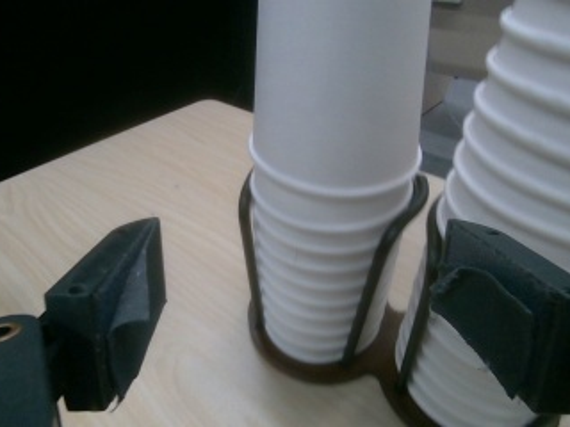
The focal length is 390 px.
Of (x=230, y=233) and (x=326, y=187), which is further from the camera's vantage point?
(x=230, y=233)

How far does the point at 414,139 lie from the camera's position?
0.623ft

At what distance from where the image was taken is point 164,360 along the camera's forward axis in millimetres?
273

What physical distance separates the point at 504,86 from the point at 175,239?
0.307 meters

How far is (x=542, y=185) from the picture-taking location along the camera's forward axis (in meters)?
0.134

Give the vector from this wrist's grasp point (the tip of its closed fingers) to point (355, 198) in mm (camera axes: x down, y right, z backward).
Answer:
(-15, 29, -66)

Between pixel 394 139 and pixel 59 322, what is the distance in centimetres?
15.2

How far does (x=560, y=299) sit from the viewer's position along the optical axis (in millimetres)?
68

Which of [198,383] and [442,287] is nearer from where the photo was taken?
[442,287]

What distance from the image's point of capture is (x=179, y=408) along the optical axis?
9.69 inches

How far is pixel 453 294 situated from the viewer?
9.2 cm

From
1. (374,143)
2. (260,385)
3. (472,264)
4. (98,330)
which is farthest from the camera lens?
(260,385)

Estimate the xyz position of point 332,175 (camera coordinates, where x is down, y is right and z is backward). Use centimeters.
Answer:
(-1.7, 2.1, -17.4)

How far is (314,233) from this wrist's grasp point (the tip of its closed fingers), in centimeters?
7.6

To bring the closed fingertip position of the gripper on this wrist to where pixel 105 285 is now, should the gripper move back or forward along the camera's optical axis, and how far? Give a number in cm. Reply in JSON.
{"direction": "back", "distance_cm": 4.6}

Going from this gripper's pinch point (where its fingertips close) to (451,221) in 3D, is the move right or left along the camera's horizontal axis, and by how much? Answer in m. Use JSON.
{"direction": "right", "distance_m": 0.038}

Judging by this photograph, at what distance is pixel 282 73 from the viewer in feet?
0.532

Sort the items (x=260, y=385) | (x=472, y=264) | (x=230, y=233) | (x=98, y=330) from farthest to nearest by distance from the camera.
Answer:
(x=230, y=233) → (x=260, y=385) → (x=472, y=264) → (x=98, y=330)

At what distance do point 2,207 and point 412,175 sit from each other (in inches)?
17.55

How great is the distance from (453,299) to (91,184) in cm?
45.7

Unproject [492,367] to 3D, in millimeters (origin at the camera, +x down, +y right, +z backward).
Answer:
(32, 43, -82)

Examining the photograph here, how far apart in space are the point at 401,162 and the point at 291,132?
5.6 cm

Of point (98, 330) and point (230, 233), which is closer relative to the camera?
point (98, 330)

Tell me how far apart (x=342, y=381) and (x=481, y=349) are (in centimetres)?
19.2

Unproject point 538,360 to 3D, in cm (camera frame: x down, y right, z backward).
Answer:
(2.6, 4.5, -7.1)

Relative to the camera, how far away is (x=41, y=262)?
1.153ft

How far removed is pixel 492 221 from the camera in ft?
0.496
